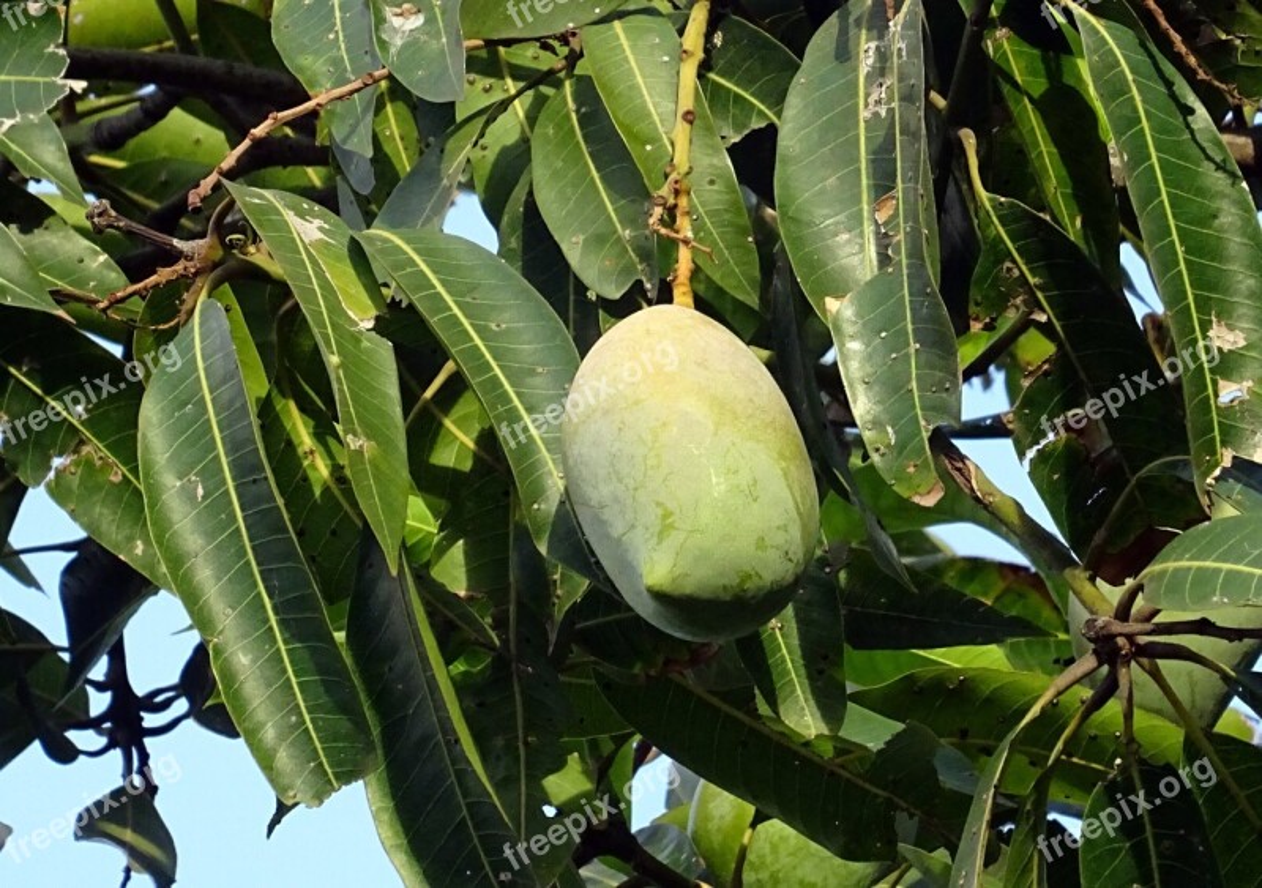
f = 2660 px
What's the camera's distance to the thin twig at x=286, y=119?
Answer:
Roughly 37.6 in from the viewpoint.
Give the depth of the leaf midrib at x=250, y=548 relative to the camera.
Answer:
35.4 in, roughly.
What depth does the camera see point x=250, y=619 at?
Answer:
Roughly 35.1 in from the viewpoint.
